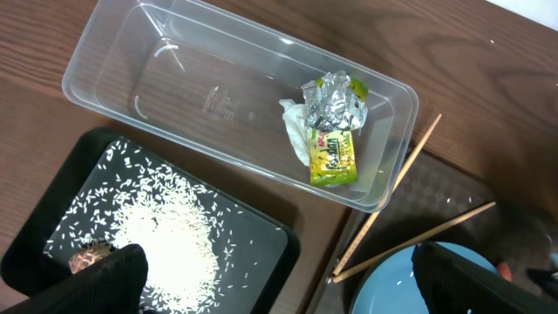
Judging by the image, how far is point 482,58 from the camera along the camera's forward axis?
398 millimetres

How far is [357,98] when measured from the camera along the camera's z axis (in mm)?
258

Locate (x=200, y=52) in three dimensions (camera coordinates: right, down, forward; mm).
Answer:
(-102, -134, 359)

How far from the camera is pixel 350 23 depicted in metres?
0.385

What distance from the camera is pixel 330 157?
0.333 meters

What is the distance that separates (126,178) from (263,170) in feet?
0.573

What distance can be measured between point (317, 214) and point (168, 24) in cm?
29.4

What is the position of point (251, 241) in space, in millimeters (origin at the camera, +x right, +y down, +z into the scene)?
(-36, 101, 345)

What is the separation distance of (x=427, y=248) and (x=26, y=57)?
0.461m

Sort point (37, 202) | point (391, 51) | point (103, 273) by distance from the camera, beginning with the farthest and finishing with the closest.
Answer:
point (391, 51), point (37, 202), point (103, 273)

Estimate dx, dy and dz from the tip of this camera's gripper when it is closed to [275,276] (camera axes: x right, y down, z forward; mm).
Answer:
(-5, 110, 246)

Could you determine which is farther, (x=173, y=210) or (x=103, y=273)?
(x=173, y=210)

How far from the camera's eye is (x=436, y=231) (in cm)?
36.5

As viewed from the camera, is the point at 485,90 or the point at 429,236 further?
the point at 485,90

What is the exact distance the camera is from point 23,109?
1.100 feet

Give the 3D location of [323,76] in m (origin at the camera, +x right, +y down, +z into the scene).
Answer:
(0.044, -0.084, 0.291)

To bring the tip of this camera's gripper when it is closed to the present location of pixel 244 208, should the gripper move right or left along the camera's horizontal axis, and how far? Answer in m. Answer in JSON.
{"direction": "left", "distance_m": 0.044}

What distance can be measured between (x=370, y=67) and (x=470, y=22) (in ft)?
0.551

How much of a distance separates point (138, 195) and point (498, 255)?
0.468 metres

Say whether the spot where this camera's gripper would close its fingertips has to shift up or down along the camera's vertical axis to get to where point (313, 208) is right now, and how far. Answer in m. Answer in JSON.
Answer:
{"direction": "down", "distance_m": 0.031}

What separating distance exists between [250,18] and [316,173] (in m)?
0.221

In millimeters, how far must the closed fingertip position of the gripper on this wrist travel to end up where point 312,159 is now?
243

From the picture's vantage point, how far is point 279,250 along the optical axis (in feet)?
1.141

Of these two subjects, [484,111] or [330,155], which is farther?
[484,111]

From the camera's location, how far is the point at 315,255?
1.159 ft

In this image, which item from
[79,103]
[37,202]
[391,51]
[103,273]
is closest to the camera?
[103,273]

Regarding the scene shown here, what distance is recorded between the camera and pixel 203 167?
35.1cm
